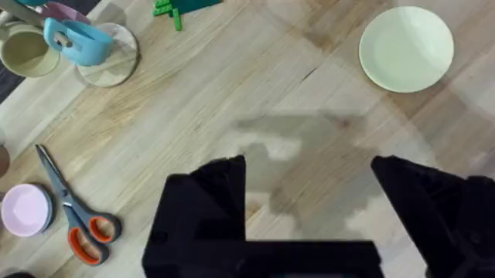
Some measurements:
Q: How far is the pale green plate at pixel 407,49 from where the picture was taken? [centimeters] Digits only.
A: 37.0
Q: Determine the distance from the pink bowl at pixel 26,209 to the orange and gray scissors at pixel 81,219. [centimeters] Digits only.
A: 9.6
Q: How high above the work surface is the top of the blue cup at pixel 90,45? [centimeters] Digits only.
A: 13.7
